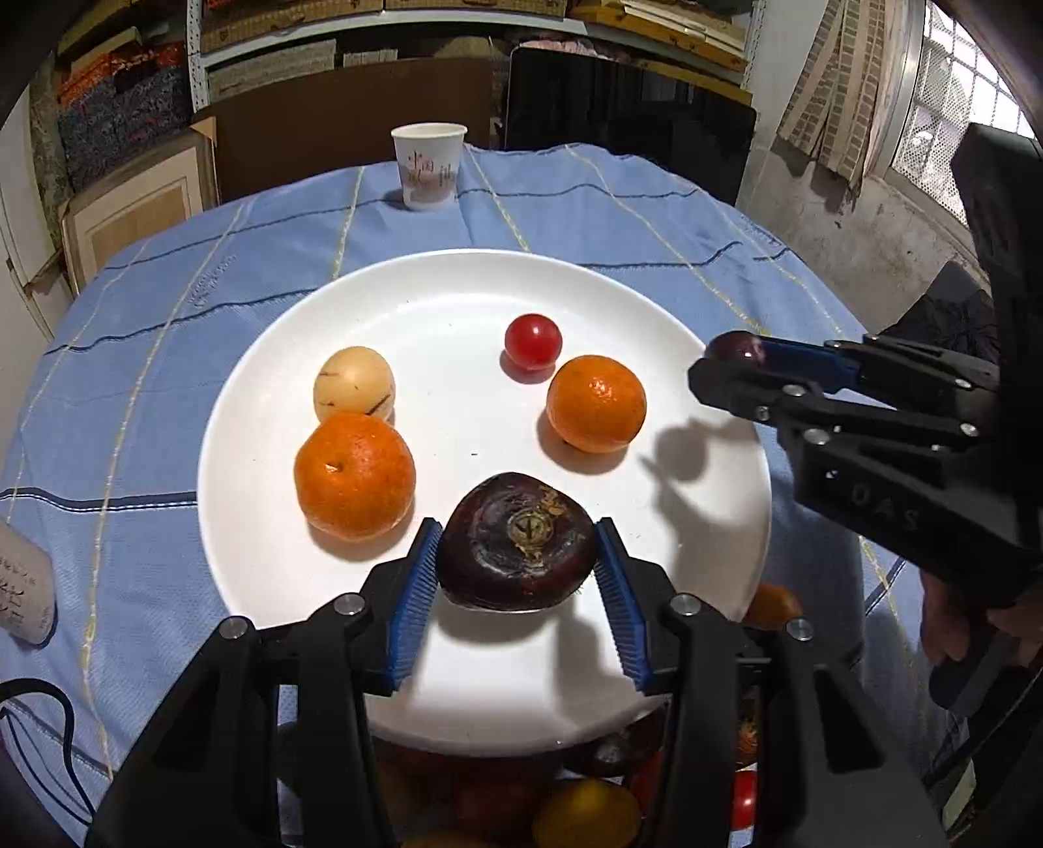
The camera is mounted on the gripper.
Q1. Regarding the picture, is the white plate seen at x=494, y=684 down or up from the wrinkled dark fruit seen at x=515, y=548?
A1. down

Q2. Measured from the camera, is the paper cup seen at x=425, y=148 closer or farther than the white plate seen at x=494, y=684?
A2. farther

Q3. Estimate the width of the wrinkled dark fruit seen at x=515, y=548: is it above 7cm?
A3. no

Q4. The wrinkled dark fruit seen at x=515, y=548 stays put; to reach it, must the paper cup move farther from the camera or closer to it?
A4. closer

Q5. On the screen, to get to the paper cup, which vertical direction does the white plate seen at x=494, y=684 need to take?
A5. up

